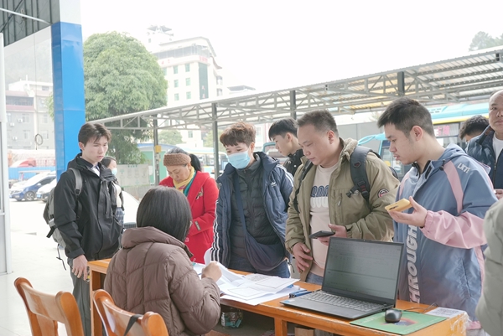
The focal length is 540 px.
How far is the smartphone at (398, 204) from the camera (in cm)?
196.0
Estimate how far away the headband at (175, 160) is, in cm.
350.0
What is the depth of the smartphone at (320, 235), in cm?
233.0
